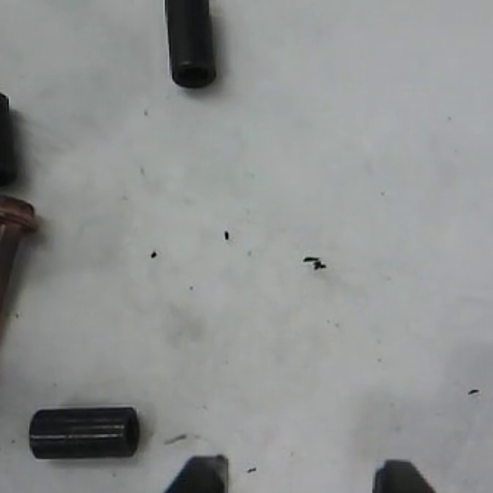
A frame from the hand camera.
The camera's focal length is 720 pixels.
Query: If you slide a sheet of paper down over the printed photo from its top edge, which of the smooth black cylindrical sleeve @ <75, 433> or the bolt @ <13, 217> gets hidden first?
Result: the bolt
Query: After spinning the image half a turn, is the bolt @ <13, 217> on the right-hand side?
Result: yes
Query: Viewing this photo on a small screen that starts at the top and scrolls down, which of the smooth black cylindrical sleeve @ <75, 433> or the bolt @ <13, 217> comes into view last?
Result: the smooth black cylindrical sleeve
